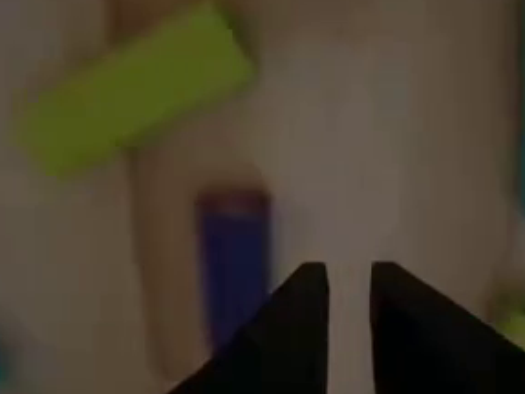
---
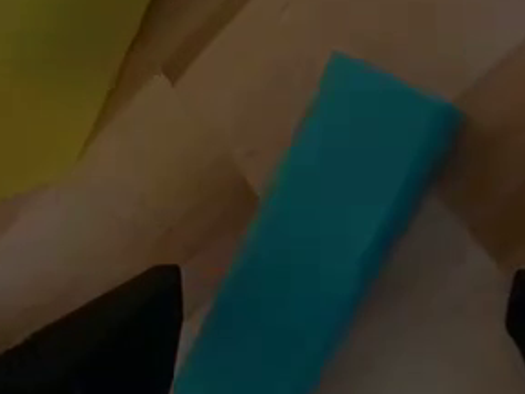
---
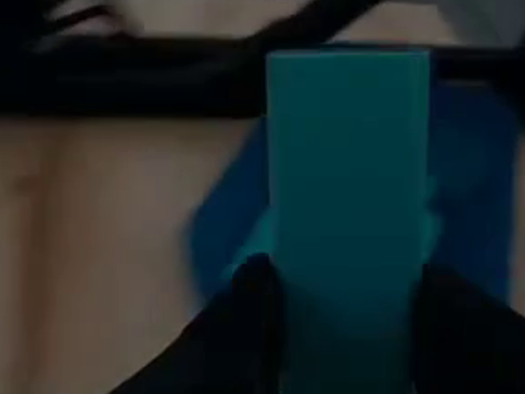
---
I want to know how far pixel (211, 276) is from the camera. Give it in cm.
22.8 cm

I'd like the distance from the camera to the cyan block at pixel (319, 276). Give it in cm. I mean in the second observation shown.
10.6 cm

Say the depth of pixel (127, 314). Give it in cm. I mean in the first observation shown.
24.2 cm

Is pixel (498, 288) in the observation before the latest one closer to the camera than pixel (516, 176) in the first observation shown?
Yes

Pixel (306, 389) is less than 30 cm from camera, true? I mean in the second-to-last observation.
Yes

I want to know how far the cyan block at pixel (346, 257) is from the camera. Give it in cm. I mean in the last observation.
9.5 cm

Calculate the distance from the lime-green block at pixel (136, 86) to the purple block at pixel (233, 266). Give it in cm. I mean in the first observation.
7.2 cm

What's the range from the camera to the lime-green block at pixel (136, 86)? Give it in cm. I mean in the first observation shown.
17.9 cm

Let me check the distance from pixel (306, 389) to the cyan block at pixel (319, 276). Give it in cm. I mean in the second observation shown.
2.4 cm

